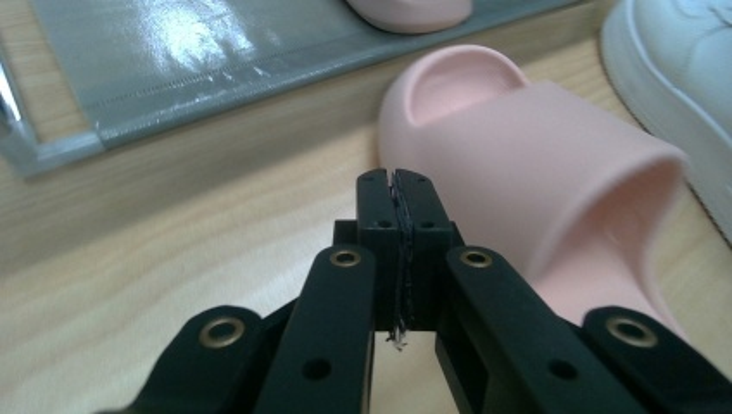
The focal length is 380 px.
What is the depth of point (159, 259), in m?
0.162
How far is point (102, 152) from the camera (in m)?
0.181
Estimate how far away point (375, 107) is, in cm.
23.3
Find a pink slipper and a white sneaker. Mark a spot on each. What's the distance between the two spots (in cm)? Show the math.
Pink slipper: at (429, 19), depth ≈ 25.1 cm
White sneaker: at (667, 37), depth ≈ 26.6 cm
Gap across the image ≈ 17.3 cm
Depth gap = 26.6 − 25.1 = 1.5 cm
Distance = √(gap across the image² + depth gap²) = √(17.3² + 1.5²) = 17.4 cm
